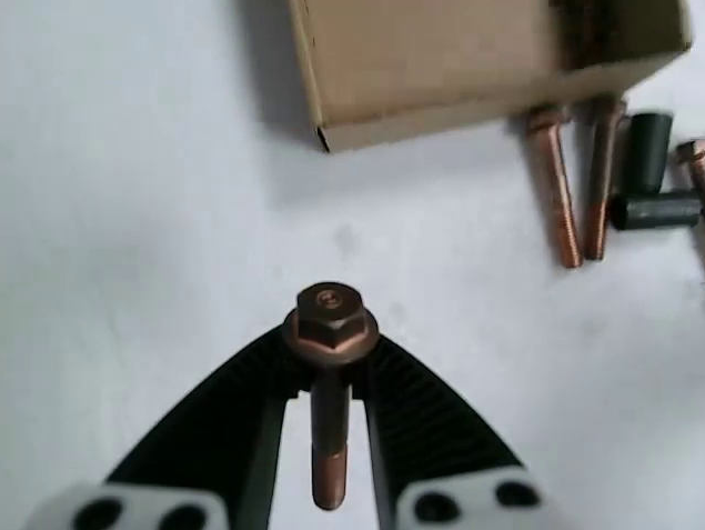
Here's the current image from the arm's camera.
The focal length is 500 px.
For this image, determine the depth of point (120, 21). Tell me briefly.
By my estimate, point (120, 21) is 0.261m from the camera.
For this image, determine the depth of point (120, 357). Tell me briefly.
By my estimate, point (120, 357) is 0.260m from the camera.
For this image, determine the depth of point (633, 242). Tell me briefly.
By my estimate, point (633, 242) is 0.246m from the camera.
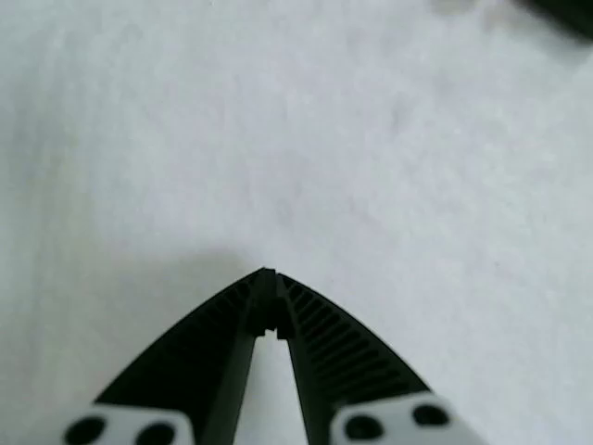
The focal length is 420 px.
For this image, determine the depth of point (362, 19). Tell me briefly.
By my estimate, point (362, 19) is 0.151m from the camera.
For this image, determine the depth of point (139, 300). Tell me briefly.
By my estimate, point (139, 300) is 0.142m from the camera.
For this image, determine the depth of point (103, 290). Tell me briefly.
By my estimate, point (103, 290) is 0.144m from the camera.
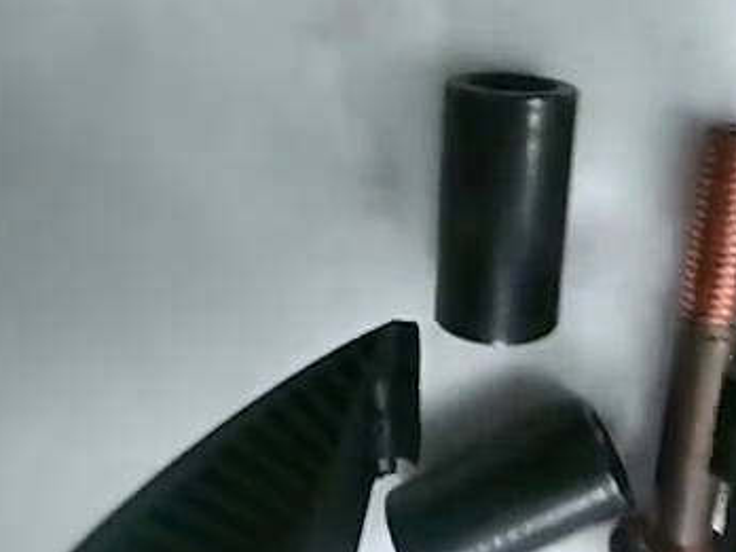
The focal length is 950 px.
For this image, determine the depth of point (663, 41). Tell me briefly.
By my estimate, point (663, 41) is 0.129m from the camera.
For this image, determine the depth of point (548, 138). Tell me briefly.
By my estimate, point (548, 138) is 0.119m from the camera.
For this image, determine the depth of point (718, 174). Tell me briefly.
By my estimate, point (718, 174) is 0.128m from the camera.
